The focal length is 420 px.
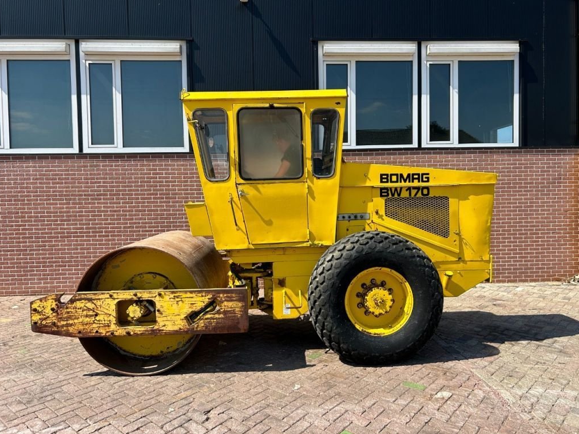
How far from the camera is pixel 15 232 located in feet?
23.9

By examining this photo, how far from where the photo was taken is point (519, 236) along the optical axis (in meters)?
7.67

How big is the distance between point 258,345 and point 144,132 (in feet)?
15.1

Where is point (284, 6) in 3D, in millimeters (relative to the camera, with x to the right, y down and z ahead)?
(-85, -3687, 7356)

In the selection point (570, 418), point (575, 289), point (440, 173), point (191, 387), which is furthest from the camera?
point (575, 289)

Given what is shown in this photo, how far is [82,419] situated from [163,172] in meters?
4.80

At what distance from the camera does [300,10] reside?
7383 millimetres

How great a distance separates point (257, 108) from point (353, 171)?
1.18 m

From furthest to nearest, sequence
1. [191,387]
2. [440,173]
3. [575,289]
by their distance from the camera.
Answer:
[575,289], [440,173], [191,387]

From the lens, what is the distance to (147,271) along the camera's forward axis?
13.8ft

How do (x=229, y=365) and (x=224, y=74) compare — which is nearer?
(x=229, y=365)

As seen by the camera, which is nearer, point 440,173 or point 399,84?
point 440,173

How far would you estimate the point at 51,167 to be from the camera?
7240mm

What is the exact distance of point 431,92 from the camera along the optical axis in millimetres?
7672

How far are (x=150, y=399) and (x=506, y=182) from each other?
6.93 metres

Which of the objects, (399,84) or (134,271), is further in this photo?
(399,84)

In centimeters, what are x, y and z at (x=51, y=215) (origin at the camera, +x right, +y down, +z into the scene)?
(-412, -2, 729)

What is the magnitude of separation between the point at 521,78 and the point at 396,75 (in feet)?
7.42

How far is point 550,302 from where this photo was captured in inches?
254

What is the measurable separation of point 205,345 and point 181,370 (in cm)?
69

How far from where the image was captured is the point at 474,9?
24.8 ft

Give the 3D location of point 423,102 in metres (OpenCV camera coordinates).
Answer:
(2.44, -2.09, 7.62)

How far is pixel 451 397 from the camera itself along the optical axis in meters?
3.42
